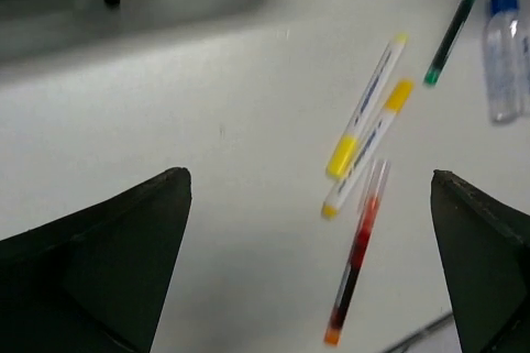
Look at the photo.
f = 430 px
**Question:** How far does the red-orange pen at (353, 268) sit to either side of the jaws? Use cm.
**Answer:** 2.7 to the right

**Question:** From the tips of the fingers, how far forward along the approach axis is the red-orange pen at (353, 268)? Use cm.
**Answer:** 4.2

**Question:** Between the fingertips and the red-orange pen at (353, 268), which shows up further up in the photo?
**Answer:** the fingertips

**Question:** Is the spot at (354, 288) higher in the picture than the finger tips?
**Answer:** no

